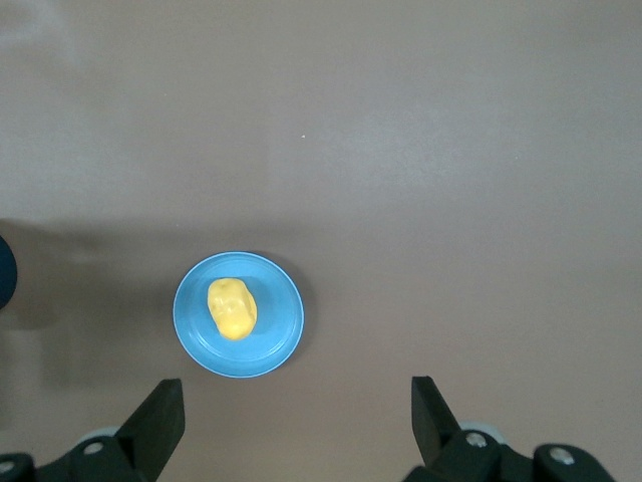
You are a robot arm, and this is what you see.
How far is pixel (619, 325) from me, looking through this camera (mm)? 597 mm
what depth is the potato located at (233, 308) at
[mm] 547 mm
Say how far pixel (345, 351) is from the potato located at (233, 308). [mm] 191 mm
